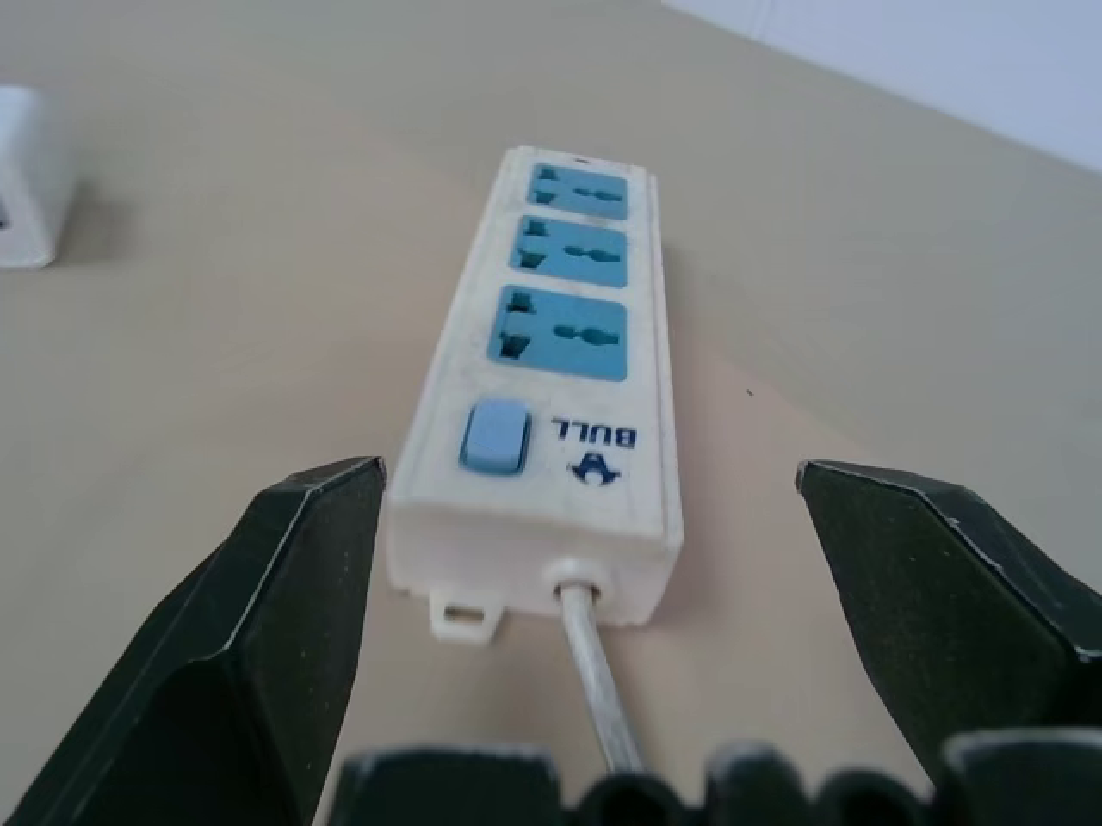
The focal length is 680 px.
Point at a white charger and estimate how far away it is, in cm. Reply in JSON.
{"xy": [37, 162], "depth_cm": 20.4}
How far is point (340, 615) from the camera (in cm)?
7.9
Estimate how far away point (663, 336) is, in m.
0.175
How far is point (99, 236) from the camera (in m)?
0.227
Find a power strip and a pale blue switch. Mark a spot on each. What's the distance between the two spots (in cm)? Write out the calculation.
Power strip: at (534, 489), depth ≈ 13.2 cm
Pale blue switch: at (495, 439), depth ≈ 13.5 cm
Gap across the image ≈ 1.2 cm
Depth gap = 13.5 - 13.2 = 0.3 cm
Straight-line distance = sqrt(gap across the image^2 + depth gap^2) = sqrt(1.2^2 + 0.3^2) = 1.2 cm
